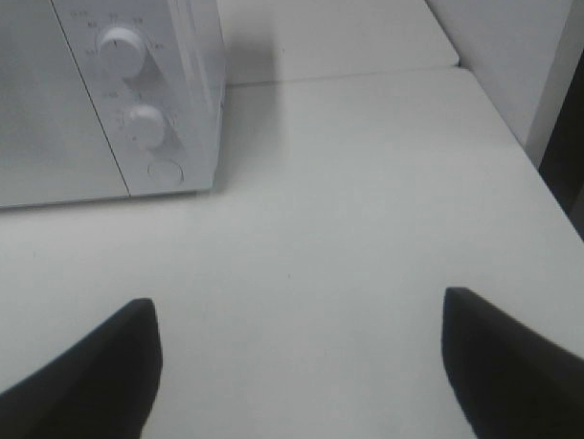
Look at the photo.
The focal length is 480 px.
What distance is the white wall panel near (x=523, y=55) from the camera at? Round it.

56 centimeters

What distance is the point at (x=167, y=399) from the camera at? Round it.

38 centimeters

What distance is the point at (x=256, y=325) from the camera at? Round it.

43 centimeters

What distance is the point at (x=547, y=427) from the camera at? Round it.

8 centimeters

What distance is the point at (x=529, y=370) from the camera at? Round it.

9 centimeters

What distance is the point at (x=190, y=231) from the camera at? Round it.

51 centimeters

